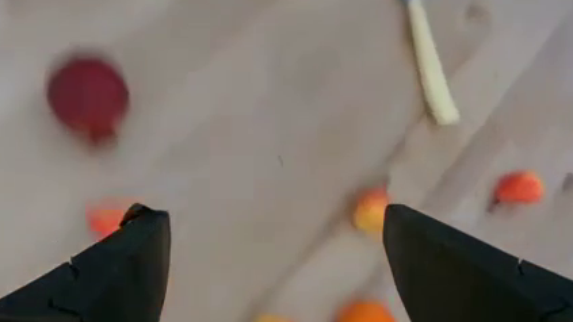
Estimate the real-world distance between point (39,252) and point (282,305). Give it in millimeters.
150 mm
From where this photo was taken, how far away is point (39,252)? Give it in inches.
8.9 in
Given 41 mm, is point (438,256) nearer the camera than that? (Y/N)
N
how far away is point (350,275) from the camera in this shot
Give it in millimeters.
311 mm
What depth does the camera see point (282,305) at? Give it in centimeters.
28.5 cm
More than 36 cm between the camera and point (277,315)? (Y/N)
N
